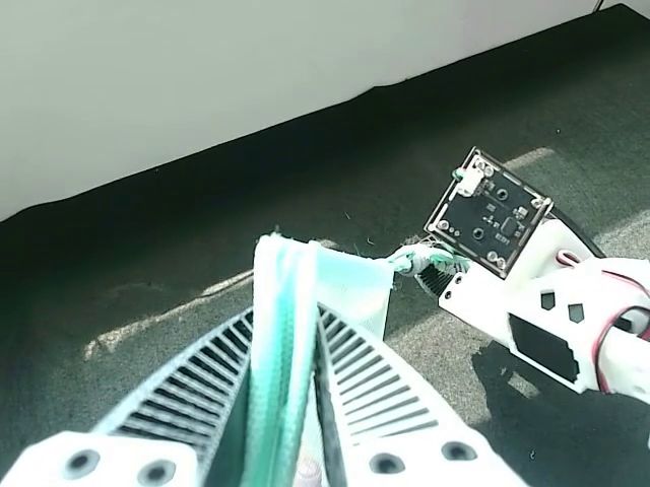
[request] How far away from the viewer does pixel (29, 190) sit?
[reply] Approx. 44.3 cm.
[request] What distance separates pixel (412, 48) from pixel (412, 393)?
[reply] Approx. 46.7 cm.
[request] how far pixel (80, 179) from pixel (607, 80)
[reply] Approx. 70.2 cm.
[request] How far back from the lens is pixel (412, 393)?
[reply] Approx. 9.3 cm.
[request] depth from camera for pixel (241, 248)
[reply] Approx. 48.6 cm.
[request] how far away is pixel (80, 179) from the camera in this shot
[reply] Approx. 45.2 cm.
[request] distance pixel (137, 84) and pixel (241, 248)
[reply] Approx. 18.2 cm.
